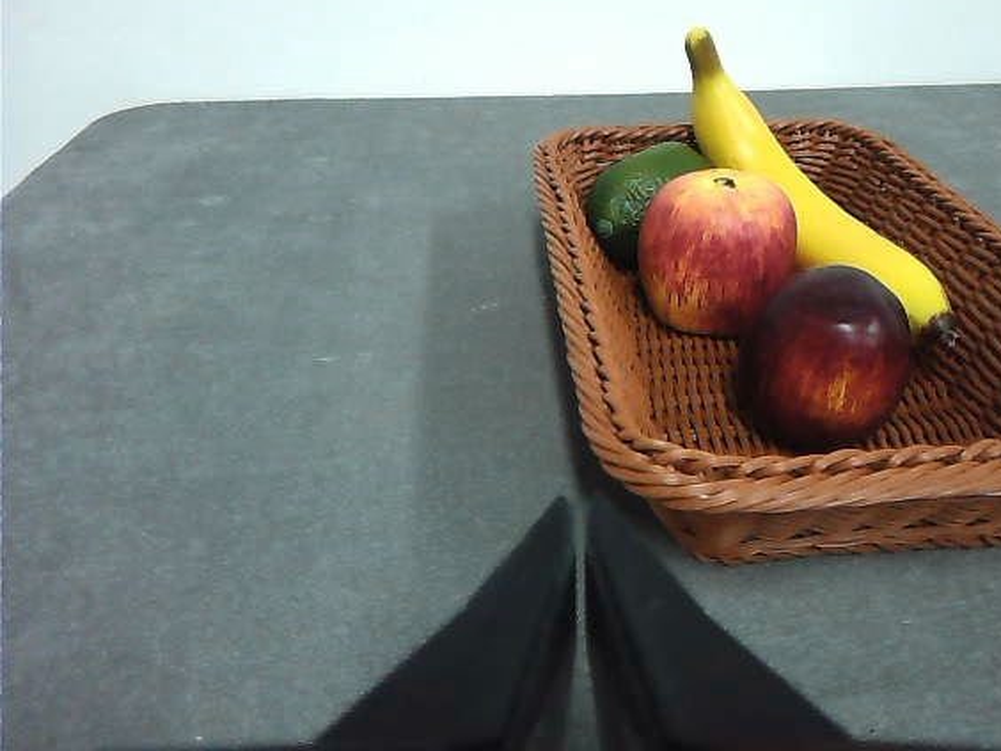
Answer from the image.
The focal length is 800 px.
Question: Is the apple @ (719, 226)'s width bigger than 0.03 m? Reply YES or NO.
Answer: YES.

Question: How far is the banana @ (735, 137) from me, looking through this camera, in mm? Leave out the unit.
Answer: 414

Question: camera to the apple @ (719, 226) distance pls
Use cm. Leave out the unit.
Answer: 33.2

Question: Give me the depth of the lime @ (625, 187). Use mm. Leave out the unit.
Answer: 399

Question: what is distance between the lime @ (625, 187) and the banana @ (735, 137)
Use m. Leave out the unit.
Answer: 0.065

